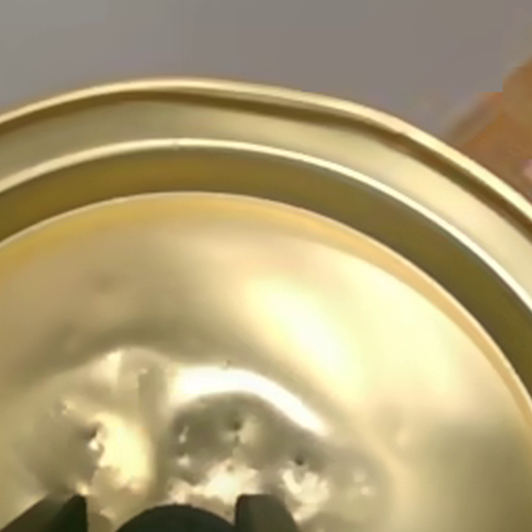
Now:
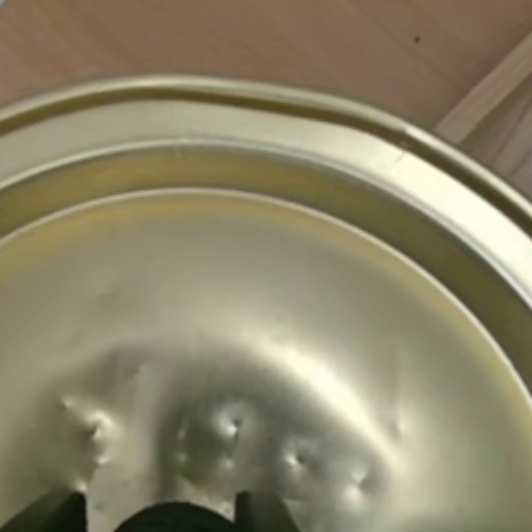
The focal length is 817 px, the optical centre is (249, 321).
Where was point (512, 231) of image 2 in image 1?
moved
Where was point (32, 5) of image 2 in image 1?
hidden
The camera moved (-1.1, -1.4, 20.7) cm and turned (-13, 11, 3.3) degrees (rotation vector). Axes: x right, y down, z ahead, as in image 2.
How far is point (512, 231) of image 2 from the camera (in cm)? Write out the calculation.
In image 1: it moved, so can't triangulate
Depth by eye ~ 13.4 cm
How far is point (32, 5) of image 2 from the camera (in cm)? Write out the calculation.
In image 1: hidden, so can't triangulate
Depth by eye ~ 27.8 cm
